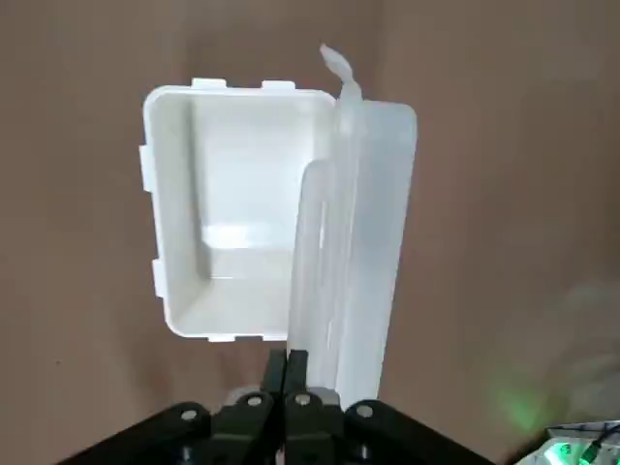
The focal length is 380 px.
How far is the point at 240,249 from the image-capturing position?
0.428m

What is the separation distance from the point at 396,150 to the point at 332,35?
0.798 feet

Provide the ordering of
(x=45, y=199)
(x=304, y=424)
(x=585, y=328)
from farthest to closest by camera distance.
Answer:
(x=585, y=328) > (x=45, y=199) > (x=304, y=424)

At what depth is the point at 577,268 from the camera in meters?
0.480

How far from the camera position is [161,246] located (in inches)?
12.07

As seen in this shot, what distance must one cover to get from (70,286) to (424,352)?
452 mm

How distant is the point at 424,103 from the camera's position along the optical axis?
39.0 cm

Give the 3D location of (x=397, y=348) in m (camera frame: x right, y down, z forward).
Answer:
(0.116, 0.153, 0.502)

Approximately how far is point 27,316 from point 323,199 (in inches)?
17.74

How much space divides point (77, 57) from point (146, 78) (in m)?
0.064

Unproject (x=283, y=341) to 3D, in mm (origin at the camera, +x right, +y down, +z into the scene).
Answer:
(-36, 137, 477)

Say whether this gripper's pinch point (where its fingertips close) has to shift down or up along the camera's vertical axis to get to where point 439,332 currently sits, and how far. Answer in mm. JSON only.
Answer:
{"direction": "down", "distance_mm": 77}

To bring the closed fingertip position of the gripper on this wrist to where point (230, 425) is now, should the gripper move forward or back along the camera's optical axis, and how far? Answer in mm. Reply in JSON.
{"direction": "back", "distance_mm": 59}

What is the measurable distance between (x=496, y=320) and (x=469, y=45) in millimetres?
342

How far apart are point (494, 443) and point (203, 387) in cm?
45.9

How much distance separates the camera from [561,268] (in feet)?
1.568

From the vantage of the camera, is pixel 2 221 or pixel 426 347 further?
pixel 426 347

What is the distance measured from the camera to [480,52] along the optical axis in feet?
1.233

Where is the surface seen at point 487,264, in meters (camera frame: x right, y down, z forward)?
(0.220, 0.038, 0.467)

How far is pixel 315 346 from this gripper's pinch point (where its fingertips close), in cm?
2.4

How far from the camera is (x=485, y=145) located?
0.411 meters

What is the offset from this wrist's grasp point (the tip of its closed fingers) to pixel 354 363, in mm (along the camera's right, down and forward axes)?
(32, 15, 46)

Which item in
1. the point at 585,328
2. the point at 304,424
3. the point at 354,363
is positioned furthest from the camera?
the point at 585,328

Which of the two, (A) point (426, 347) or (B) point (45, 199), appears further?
(A) point (426, 347)

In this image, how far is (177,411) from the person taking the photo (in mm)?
102

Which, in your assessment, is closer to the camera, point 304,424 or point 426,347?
point 304,424

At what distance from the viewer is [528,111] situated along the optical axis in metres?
0.401
